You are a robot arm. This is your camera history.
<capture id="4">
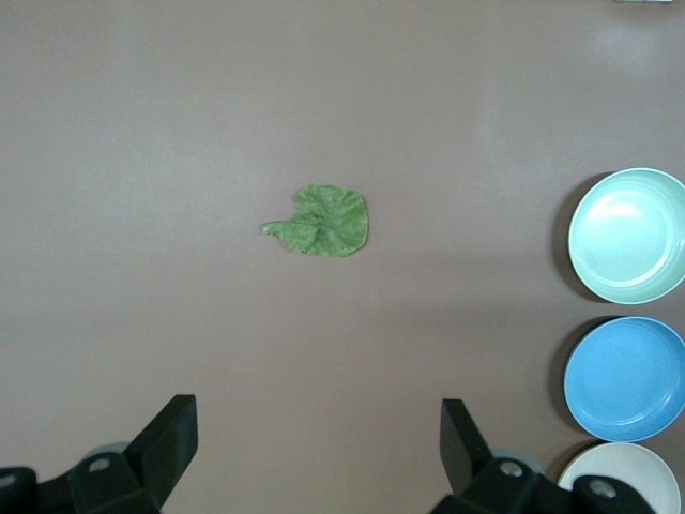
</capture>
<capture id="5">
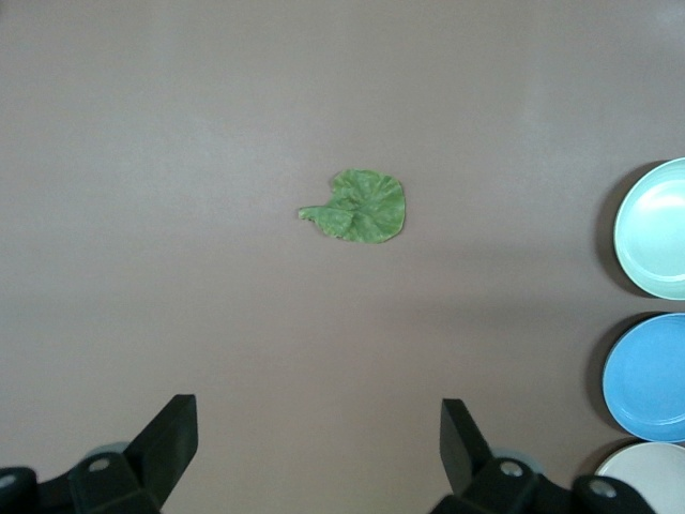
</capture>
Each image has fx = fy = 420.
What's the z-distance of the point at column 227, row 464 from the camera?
Approximately 25.3 inches.
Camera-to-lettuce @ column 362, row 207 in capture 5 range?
About 23.2 inches.
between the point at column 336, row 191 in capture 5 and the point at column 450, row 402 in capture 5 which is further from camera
My answer is the point at column 336, row 191 in capture 5.
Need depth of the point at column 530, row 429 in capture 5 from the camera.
Estimated at 24.7 inches.
